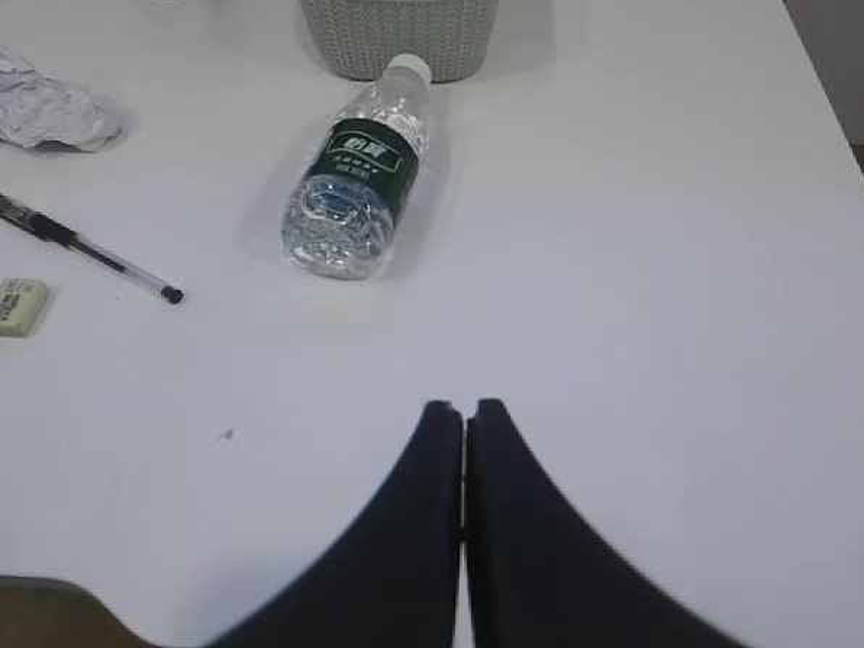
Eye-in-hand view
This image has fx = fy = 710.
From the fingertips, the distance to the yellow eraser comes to 0.362 metres.
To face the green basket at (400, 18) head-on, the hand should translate 0.033 metres left and 0.029 metres up.
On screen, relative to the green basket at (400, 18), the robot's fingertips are lower.
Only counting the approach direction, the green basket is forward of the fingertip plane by 0.428 metres.
